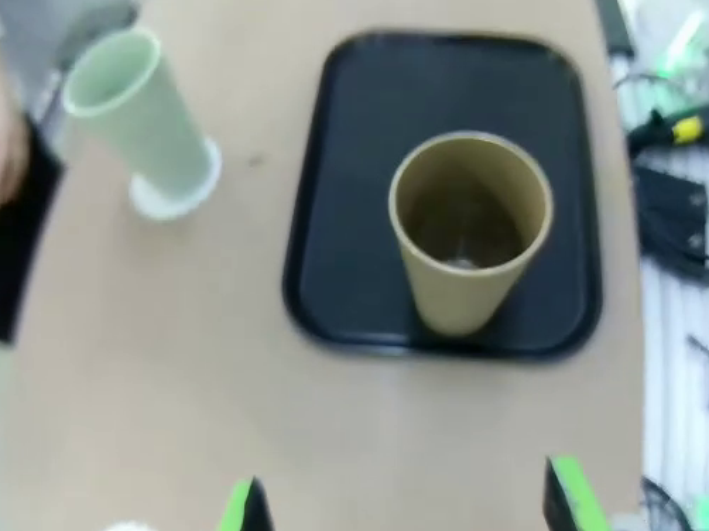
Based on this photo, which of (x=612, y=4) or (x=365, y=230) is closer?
(x=365, y=230)

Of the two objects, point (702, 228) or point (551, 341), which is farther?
point (702, 228)

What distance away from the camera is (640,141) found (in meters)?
0.591

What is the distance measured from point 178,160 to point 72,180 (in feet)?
0.601

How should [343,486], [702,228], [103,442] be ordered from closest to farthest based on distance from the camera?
[343,486], [103,442], [702,228]

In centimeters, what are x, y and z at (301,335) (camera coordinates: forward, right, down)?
(41.8, -4.4, 5.7)

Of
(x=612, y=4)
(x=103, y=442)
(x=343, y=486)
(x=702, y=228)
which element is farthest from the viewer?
(x=612, y=4)

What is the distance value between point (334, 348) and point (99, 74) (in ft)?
0.992

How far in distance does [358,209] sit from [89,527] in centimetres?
37.5

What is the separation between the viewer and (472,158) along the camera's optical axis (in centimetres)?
29.7

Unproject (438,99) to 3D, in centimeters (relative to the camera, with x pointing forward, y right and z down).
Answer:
(48.6, 8.1, -16.4)

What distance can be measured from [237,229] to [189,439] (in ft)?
0.626

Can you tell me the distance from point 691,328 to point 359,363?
16.15 inches

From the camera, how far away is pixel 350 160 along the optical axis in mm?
473

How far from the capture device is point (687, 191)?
55.9 centimetres

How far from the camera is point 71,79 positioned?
35.1 centimetres

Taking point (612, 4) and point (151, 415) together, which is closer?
point (151, 415)

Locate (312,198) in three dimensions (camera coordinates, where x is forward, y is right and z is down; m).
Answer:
(0.462, -0.038, -0.061)

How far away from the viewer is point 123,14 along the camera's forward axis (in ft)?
4.489

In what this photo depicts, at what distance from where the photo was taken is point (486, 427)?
1.218ft

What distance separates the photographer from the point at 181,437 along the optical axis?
0.396 meters

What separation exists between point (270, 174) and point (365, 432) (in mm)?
253

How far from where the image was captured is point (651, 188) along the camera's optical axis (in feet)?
1.858
